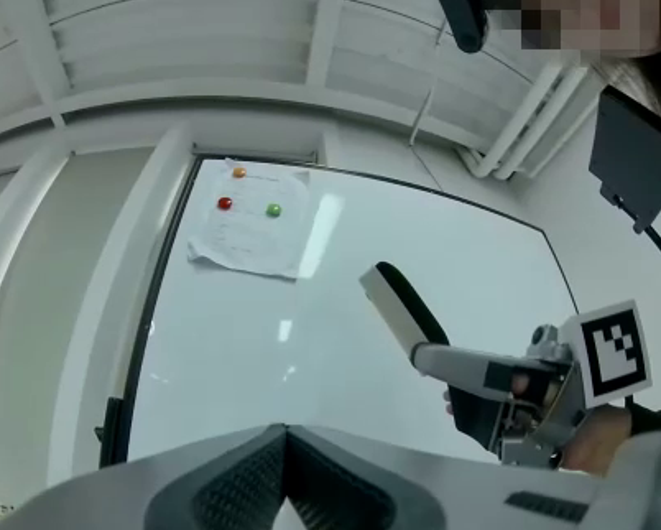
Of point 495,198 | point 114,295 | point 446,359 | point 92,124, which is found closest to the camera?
point 446,359

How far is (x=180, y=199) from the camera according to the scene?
0.47 metres

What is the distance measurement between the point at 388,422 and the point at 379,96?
5.874 ft

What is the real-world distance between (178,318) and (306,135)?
1.39m

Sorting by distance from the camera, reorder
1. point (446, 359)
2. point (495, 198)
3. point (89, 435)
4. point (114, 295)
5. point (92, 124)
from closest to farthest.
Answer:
point (446, 359) < point (89, 435) < point (114, 295) < point (92, 124) < point (495, 198)

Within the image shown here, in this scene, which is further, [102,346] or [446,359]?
[102,346]

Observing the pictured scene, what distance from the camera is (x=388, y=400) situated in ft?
1.18

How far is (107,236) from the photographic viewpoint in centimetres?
89.3

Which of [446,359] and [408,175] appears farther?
[408,175]

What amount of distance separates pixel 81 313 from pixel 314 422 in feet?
2.59

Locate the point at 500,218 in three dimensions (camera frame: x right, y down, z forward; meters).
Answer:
(0.567, -0.170, 0.785)

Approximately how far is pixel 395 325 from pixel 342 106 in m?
1.55

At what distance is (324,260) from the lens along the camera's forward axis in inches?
18.60

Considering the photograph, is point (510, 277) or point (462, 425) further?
point (510, 277)

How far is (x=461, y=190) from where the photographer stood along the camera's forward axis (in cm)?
149.7

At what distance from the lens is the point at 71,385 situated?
0.41m

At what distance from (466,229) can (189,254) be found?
68.2 centimetres

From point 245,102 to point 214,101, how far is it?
7.76 inches

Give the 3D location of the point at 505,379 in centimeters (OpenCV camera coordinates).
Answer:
(13.0, 7.6, 15.4)

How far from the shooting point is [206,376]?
30.3cm

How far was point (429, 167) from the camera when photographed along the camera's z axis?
1.54m

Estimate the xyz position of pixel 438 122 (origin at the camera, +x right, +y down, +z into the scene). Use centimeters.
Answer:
(70.2, -91.9, 151.9)

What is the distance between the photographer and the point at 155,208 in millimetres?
927
